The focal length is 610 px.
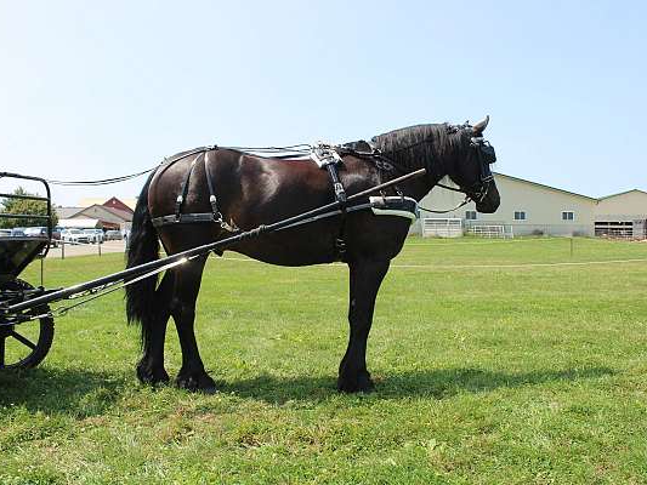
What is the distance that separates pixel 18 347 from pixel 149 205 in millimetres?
3395

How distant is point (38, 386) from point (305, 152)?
11.0 ft

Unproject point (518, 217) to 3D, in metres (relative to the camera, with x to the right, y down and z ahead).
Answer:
(20.51, -2.61, 64.73)

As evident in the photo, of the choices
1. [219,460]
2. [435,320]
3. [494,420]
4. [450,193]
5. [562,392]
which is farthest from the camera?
[435,320]

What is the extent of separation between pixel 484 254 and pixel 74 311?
24218 mm

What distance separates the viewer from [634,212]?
2854 inches

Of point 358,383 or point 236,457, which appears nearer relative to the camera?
point 236,457

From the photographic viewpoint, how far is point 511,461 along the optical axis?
3.95m

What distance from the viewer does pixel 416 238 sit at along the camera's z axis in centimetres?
5672

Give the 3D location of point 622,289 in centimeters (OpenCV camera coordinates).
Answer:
(703, 110, 1457)

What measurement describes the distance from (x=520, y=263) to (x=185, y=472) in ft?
74.5

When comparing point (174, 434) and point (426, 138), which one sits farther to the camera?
point (426, 138)

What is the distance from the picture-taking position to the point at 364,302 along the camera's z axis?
5722 mm

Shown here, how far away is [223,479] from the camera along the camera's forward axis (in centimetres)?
370

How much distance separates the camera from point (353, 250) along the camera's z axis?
19.0 feet

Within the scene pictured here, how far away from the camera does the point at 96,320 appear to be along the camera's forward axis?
1013cm

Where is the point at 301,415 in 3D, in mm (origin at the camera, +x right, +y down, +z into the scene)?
(-174, 1379, 4888)

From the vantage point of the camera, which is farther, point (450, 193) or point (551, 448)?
point (450, 193)

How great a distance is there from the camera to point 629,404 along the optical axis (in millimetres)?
5047

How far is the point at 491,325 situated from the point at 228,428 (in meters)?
5.68

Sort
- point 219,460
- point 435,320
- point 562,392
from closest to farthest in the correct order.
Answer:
point 219,460
point 562,392
point 435,320

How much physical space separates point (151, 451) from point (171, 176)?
2615mm

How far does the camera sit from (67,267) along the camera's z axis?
76.2ft
